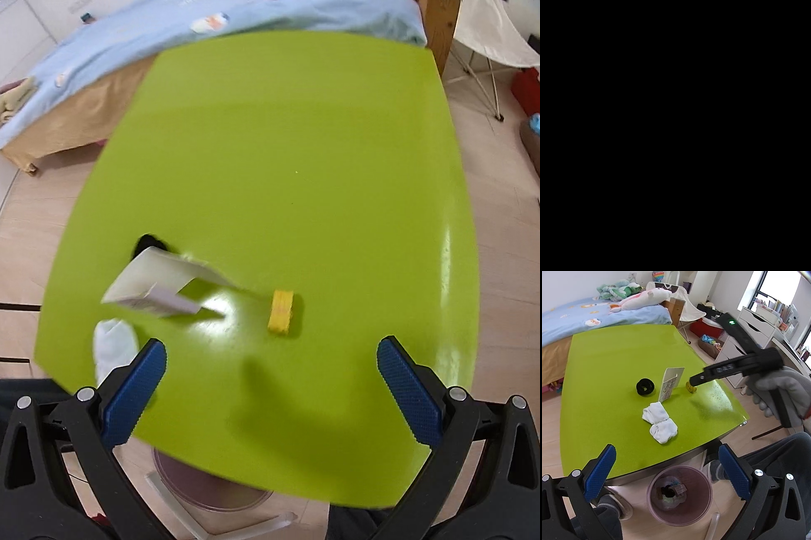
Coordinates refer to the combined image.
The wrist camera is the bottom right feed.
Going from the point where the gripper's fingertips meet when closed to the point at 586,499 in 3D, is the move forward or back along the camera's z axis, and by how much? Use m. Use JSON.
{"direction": "back", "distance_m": 0.083}

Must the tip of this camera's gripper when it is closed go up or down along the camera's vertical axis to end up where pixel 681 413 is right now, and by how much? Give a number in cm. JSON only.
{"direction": "up", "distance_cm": 2.4}

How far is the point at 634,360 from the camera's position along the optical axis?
0.33 metres

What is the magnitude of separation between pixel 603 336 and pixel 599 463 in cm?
49.9

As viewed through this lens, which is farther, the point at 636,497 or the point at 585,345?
the point at 636,497

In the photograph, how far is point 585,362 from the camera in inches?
11.15

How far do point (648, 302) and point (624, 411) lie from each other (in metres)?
0.66

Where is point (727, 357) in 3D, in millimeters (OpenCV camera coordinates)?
(483, -444, 1063)

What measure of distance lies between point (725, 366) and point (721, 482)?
25.06 inches

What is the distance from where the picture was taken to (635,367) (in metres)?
0.32

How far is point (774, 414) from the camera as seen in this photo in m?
0.17

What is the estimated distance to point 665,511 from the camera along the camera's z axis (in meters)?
0.38

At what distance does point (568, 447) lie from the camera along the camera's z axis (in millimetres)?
158

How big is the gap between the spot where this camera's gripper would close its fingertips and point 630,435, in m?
0.11

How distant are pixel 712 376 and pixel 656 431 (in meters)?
0.12

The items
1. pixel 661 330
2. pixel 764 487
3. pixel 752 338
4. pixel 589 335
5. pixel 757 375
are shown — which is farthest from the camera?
pixel 661 330

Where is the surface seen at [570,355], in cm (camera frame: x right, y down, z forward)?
(-34.4, -17.0, 28.7)

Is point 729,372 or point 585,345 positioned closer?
point 729,372

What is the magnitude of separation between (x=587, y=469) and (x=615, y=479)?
144 millimetres

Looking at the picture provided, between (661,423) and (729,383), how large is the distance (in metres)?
1.07

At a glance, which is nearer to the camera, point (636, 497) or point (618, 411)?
point (618, 411)

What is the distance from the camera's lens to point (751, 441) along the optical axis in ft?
2.59

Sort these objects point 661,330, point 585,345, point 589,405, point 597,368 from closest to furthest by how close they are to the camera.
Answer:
1. point 589,405
2. point 597,368
3. point 585,345
4. point 661,330

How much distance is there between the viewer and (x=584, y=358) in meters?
0.29

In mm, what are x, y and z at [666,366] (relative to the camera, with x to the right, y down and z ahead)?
(-28, -111, 352)

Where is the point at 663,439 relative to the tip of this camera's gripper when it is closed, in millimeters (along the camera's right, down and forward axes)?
(-12, 13, 68)

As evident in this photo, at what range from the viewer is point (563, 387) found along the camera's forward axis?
0.743ft
